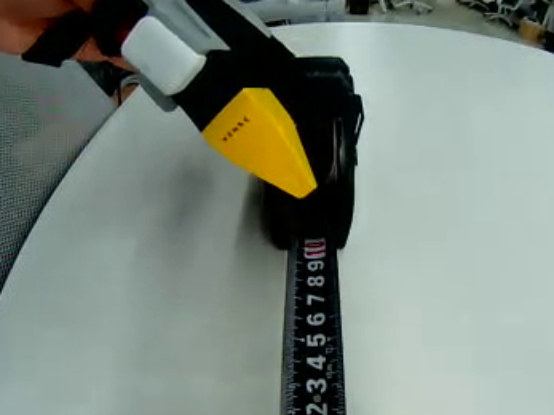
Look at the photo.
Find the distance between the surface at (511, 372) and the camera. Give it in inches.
Roughly 4.4 inches.
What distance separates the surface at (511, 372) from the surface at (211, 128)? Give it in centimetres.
Roughly 16.7 centimetres.
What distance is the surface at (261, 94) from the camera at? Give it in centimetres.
Roughly 13.2 centimetres.
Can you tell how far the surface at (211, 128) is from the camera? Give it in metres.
Roughly 0.132 metres.
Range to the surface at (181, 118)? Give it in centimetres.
Roughly 32.2 centimetres.
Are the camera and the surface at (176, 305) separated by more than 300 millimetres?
Nope.
